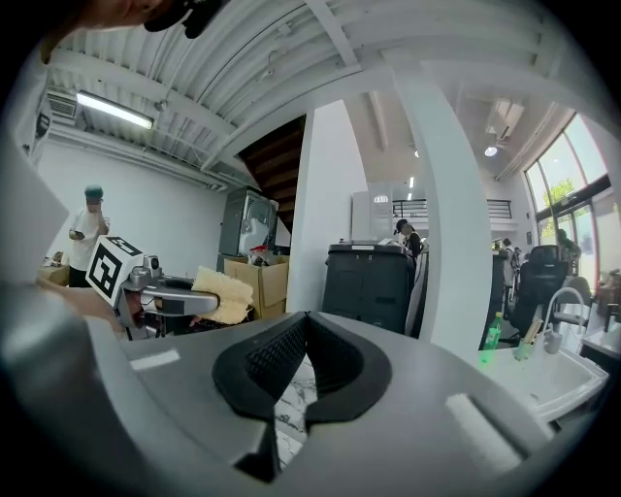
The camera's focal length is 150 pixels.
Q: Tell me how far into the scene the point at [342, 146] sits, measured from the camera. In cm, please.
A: About 172.3 centimeters
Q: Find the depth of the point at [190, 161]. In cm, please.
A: About 222.9 centimeters
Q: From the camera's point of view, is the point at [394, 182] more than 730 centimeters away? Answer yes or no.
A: No
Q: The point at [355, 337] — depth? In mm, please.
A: About 73 millimeters
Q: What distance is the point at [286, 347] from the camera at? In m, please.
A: About 0.080 meters
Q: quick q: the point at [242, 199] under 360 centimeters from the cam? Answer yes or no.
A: Yes
